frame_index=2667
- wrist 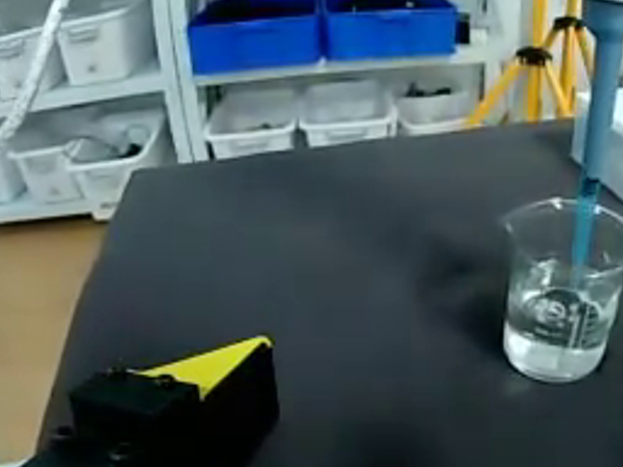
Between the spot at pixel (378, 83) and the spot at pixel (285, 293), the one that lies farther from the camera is the spot at pixel (378, 83).
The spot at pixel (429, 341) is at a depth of 29.0 cm.
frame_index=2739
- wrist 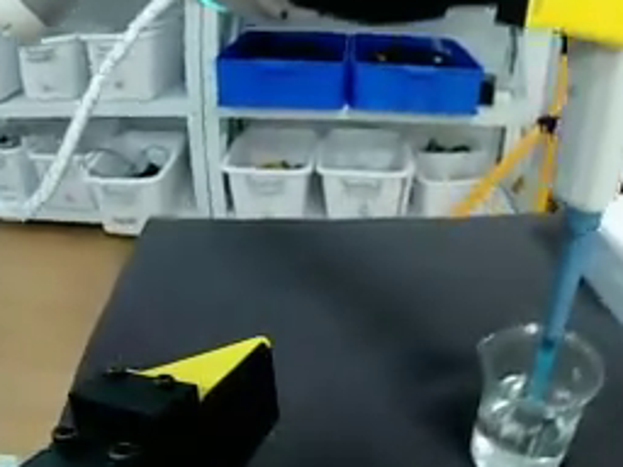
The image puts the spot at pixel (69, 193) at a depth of 182.9 cm.
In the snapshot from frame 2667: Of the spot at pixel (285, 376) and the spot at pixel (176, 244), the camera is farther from the spot at pixel (176, 244).
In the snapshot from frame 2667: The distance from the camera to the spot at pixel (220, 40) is 147.9 cm.
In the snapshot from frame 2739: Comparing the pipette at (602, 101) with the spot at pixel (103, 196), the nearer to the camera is the pipette at (602, 101).
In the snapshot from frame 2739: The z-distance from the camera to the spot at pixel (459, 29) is 197.1 cm.
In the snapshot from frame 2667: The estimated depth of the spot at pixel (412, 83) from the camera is 204.7 cm.
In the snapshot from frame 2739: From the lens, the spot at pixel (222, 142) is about 175.6 cm away.
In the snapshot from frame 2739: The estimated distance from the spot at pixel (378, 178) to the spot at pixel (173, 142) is 79.8 cm.
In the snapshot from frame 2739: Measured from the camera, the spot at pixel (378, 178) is 166.6 cm away.
